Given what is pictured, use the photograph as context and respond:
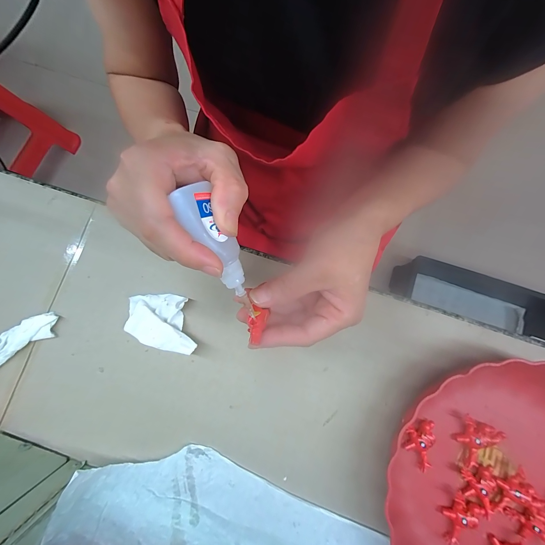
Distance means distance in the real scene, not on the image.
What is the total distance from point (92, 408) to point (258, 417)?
0.179 meters

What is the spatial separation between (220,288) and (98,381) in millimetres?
169

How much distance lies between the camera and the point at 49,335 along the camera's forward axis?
0.295m

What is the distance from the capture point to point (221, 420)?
0.288 metres

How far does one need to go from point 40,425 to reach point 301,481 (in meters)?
0.282

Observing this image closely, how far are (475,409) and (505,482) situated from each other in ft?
0.225

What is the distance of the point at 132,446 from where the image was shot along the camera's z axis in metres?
0.279

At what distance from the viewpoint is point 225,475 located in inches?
10.94

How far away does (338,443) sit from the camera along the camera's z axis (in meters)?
0.286

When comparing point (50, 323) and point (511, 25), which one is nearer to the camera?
point (511, 25)

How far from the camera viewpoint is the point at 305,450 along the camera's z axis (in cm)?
28.6

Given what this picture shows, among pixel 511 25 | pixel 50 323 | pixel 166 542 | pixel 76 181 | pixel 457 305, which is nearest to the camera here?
pixel 511 25

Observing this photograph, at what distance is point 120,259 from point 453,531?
451 millimetres

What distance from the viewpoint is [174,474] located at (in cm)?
27.3

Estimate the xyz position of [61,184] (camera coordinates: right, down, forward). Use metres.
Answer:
(-0.840, -0.351, 1.068)

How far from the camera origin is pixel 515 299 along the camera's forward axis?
3.288 ft

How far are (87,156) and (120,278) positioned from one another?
1.146 m

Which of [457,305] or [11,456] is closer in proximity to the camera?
[11,456]

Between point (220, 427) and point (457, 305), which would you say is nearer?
point (220, 427)

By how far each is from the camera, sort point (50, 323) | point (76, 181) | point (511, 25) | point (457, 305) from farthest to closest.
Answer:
point (76, 181), point (457, 305), point (50, 323), point (511, 25)

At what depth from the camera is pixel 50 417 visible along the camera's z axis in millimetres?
288

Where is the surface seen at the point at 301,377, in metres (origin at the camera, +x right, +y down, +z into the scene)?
(0.031, 0.115, 0.295)

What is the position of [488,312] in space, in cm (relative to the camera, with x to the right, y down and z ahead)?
(80.6, 14.9, 100.3)
